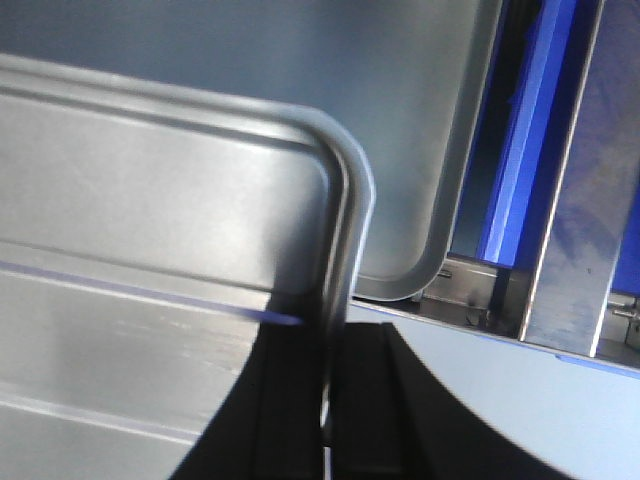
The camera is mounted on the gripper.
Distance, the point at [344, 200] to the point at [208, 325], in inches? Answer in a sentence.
The Euclidean distance from the point at [344, 200] to the point at [208, 325] measures 2.4 in.
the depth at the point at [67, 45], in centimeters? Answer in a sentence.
The depth of the point at [67, 45] is 29.2 cm.
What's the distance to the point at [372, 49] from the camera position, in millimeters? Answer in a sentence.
The point at [372, 49] has a depth from the camera of 283 mm.
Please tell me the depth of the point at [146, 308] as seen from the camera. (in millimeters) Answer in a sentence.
From the viewpoint of this photo, the point at [146, 308] is 153 mm away.
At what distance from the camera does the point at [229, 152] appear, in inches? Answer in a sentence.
The range from the camera to the point at [229, 152] is 4.8 in.
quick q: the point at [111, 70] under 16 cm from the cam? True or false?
False.
